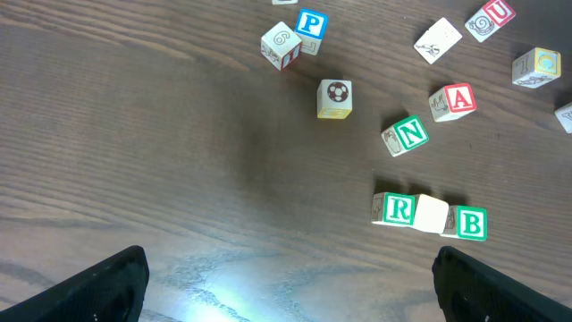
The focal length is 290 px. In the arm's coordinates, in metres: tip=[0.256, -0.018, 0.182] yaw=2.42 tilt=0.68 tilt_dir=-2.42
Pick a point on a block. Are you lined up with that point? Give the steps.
Block: pixel (440, 38)
Where the gripper would land if lowered straight down: (265, 237)
Error right in the image ≈ 0.178 m
Error up in the image ≈ 0.208 m
Image right, in the arm's axes = (cos(yaw), sin(yaw)) = (cos(2.42), sin(2.42)) = (-0.751, 0.661)
Image up, in the arm's axes = (-sin(yaw), cos(yaw)) = (-0.661, -0.751)
Move = error right × image right + error up × image up = 0.178 × (-0.751, 0.661) + 0.208 × (-0.661, -0.751) = (-0.271, -0.039) m
Target = tip + move = (0.256, -0.018) + (-0.271, -0.039) = (-0.015, -0.057) m
Distance to move = √((-0.271)² + (-0.039)²) = 0.274 m
Lined up (within 0.02 m)? 0.274 ≥ 0.02, so no
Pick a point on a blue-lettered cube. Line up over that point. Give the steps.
Blue-lettered cube: pixel (313, 21)
Where the gripper would land if lowered straight down: (265, 237)
Error right in the image ≈ 0.041 m
Error up in the image ≈ 0.216 m
Image right, in the arm's axes = (cos(yaw), sin(yaw)) = (cos(2.42), sin(2.42)) = (-0.751, 0.661)
Image up, in the arm's axes = (-sin(yaw), cos(yaw)) = (-0.661, -0.751)
Move = error right × image right + error up × image up = 0.041 × (-0.751, 0.661) + 0.216 × (-0.661, -0.751) = (-0.174, -0.135) m
Target = tip + move = (0.256, -0.018) + (-0.174, -0.135) = (0.082, -0.153) m
Distance to move = √((-0.174)² + (-0.135)²) = 0.220 m
Lined up already (within 0.02 m)? 0.220 ≥ 0.02, so no
